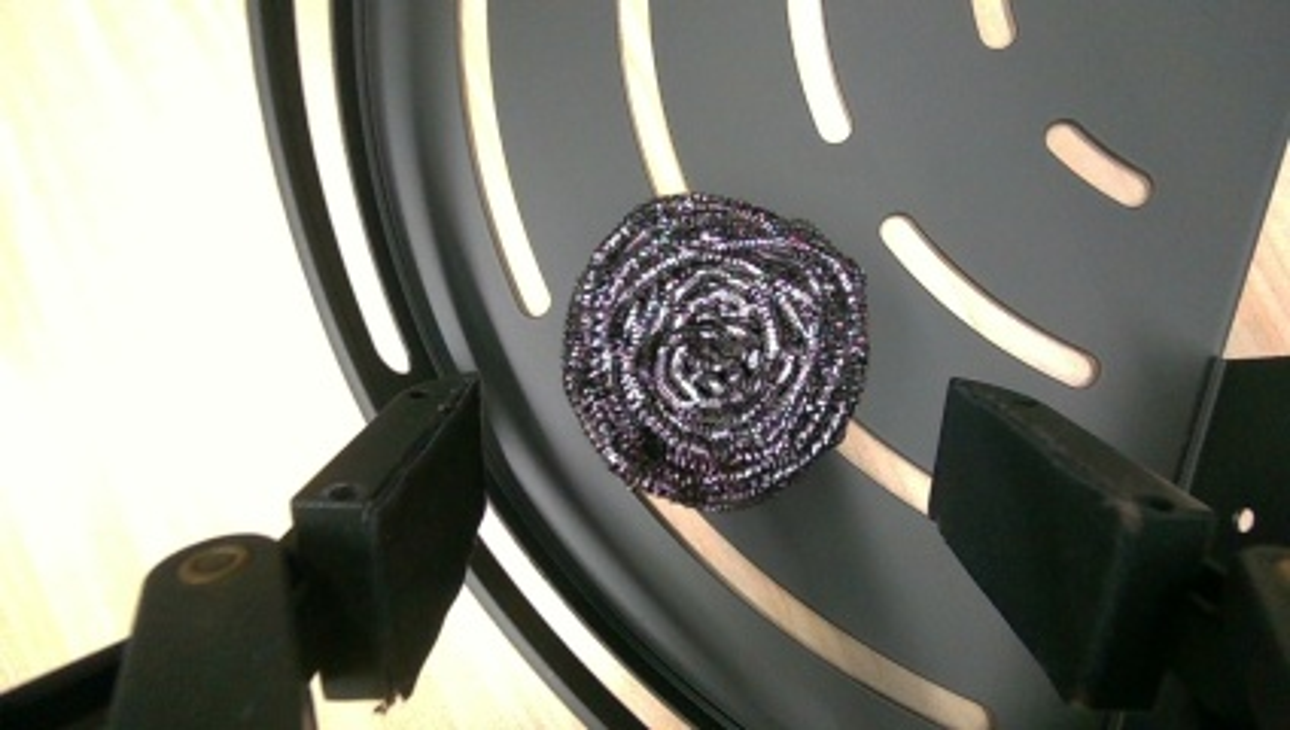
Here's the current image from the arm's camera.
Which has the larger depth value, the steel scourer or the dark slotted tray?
The dark slotted tray.
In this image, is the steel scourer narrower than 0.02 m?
No.
